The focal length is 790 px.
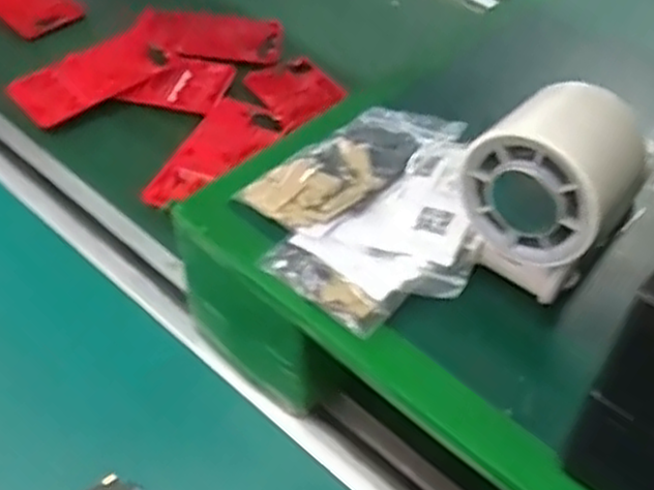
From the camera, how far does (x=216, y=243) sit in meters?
0.388

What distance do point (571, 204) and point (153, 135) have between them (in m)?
0.392

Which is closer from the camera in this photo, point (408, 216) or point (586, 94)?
point (586, 94)

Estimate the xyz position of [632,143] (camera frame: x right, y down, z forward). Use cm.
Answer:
(13.1, -4.4, 33.3)

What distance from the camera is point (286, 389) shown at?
423mm

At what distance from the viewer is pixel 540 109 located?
0.327 m

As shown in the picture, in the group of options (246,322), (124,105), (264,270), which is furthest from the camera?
(124,105)

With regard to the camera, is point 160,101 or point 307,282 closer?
point 307,282

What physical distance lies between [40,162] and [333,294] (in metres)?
0.330

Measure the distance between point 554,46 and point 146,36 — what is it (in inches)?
12.91

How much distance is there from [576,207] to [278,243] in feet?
0.476

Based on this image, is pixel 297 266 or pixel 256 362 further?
pixel 256 362

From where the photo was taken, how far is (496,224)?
33.4 cm

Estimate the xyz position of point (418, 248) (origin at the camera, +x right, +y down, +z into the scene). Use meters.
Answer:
(0.042, 0.002, 0.363)

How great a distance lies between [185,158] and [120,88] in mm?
92

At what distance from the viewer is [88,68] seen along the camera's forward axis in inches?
24.16

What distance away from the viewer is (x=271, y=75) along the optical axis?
639 millimetres

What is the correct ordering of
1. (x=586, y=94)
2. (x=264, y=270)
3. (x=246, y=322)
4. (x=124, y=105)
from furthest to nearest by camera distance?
(x=124, y=105)
(x=246, y=322)
(x=264, y=270)
(x=586, y=94)

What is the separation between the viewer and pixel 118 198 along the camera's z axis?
599mm

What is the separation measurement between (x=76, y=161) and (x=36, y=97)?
57 mm

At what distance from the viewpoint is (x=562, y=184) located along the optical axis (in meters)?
0.304

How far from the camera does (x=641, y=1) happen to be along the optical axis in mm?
562

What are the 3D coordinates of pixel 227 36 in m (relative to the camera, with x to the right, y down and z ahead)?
(-0.087, -0.182, 0.689)
